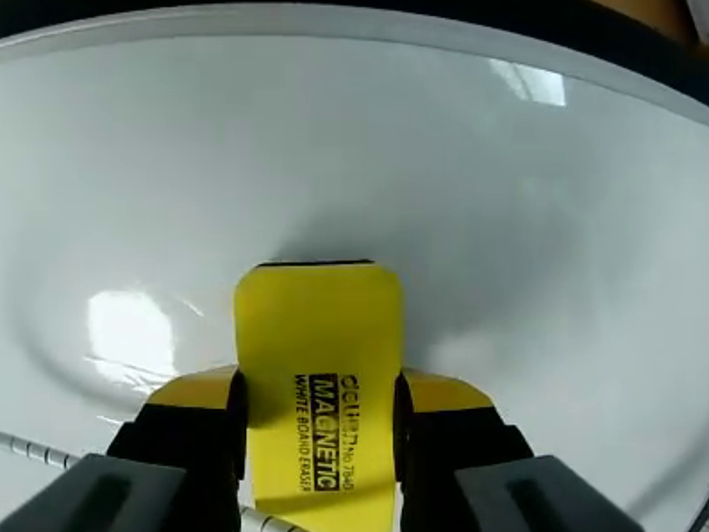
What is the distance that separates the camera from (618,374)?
0.563ft

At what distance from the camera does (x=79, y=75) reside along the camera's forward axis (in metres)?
0.122

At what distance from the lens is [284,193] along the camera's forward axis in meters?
0.140

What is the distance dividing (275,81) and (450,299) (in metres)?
0.114

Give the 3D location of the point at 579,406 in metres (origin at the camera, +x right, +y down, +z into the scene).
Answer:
(0.123, 0.081, 0.170)

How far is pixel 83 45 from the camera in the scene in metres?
0.120

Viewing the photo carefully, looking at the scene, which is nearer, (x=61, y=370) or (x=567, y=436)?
(x=61, y=370)

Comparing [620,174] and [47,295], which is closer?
[47,295]

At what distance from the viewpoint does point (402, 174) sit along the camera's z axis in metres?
0.144

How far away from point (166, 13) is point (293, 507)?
20.1 centimetres

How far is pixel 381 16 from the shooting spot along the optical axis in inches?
5.33

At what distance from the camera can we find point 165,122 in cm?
13.1

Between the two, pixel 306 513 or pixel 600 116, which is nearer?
pixel 306 513

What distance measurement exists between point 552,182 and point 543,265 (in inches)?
1.47

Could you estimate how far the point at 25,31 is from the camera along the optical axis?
0.113 metres

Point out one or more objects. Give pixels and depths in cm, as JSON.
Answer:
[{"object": "board", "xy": [97, 165], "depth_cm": 12.9}, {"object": "eraser", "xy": [318, 390], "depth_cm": 9.9}]

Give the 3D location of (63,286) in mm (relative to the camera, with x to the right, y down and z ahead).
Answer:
(-130, 15, 133)
